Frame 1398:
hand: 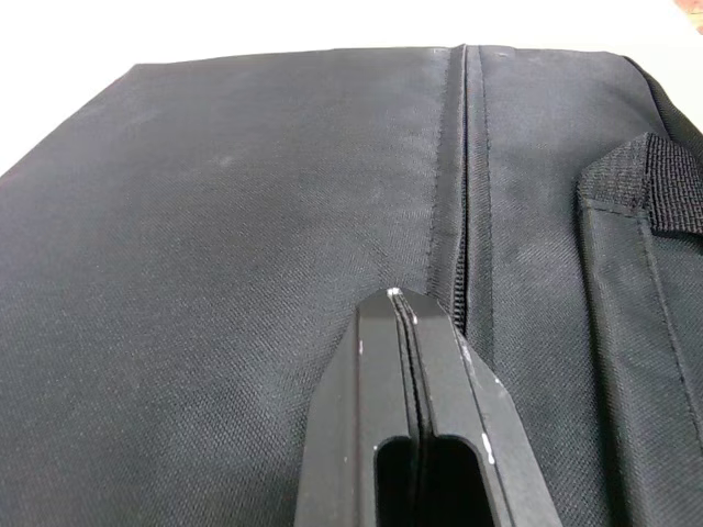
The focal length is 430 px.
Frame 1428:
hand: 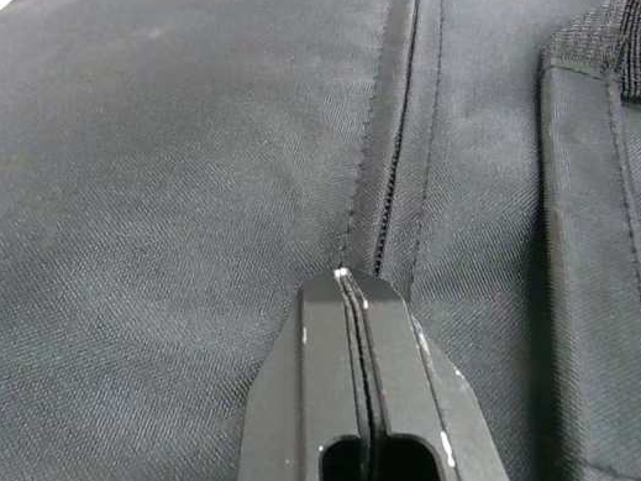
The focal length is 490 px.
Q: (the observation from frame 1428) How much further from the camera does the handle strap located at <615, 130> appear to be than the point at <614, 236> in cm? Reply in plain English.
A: With the point at <614, 236> set to zero depth, the handle strap located at <615, 130> sits at 2.1 centimeters.
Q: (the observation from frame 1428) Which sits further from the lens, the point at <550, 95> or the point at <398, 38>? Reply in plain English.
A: Of the two, the point at <398, 38> and the point at <550, 95>, the farther is the point at <398, 38>.
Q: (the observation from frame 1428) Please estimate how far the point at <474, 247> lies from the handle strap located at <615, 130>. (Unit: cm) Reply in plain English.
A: The point at <474, 247> and the handle strap located at <615, 130> are 5.2 centimeters apart.
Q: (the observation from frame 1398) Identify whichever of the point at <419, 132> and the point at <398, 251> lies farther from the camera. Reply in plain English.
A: Comparing the point at <398, 251> and the point at <419, 132>, the more distant object is the point at <419, 132>.
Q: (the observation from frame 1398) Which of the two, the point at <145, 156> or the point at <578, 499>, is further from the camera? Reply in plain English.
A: Out of the point at <145, 156> and the point at <578, 499>, the one further from the camera is the point at <145, 156>.
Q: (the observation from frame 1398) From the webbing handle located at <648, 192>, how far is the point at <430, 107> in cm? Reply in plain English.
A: The segment joining the webbing handle located at <648, 192> and the point at <430, 107> has a length of 8.1 centimeters.
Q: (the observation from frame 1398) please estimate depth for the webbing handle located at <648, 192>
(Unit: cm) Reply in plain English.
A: The estimated depth of the webbing handle located at <648, 192> from the camera is 12.8 centimeters.
